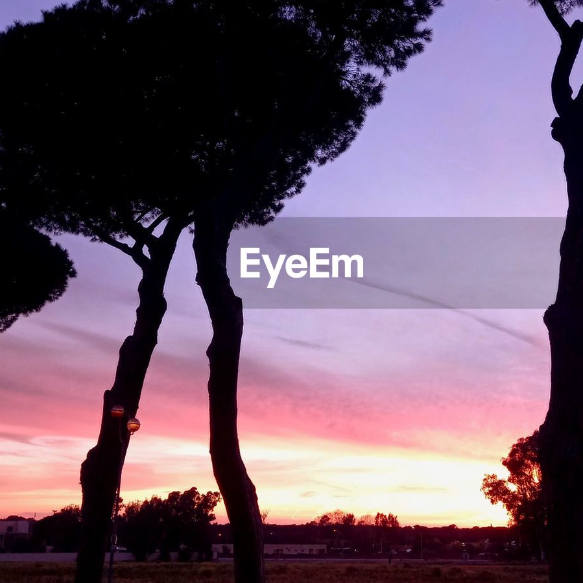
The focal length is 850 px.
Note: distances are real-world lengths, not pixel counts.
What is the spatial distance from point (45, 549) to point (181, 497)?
17.2 m

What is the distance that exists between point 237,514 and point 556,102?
7.60m

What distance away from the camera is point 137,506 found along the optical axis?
71.7 m

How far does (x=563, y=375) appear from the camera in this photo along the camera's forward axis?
9.68 m

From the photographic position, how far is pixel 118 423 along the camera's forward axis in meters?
16.4

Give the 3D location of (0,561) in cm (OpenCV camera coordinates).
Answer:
(-1693, 1573, 5130)

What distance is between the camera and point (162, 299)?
685 inches

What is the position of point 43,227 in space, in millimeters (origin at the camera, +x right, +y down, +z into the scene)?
(-5721, -1475, 19996)

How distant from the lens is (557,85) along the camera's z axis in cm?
1129

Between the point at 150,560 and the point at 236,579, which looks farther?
the point at 150,560

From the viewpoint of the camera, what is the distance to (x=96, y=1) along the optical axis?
17.9m

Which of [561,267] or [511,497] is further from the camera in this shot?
[511,497]

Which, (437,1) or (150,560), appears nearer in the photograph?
(437,1)

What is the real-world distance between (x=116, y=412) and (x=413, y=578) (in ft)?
75.0

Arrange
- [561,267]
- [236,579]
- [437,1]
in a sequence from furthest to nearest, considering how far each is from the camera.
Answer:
[437,1] → [236,579] → [561,267]

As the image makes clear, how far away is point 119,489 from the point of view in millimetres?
16510

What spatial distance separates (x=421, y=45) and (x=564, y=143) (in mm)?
5861

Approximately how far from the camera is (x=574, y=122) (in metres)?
10.9

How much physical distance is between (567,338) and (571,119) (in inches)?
120

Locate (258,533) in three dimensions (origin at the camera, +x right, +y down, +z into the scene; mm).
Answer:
(-501, 3717, 13325)

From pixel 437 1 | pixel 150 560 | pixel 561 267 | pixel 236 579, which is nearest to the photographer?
pixel 561 267

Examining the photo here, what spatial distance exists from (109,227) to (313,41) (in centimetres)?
615

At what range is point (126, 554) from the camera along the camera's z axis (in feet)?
232
